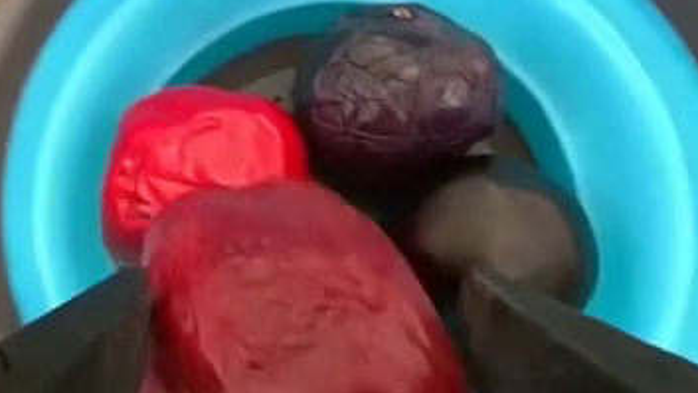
Kindly provide the distance between pixel (x=447, y=54) and pixel (x=384, y=263).
Options: 3 inches | 2 inches
3 inches
What depth would a depth sensor at the camera report for pixel (x=447, y=54)?
Options: 15 inches | 7 inches
7 inches
Pixel (x=491, y=368) from pixel (x=188, y=370), distance?
Options: 3 inches | 7 inches | 2 inches
2 inches
What's the depth of pixel (x=384, y=263) in this frame?
Options: 8 inches | 4 inches
4 inches
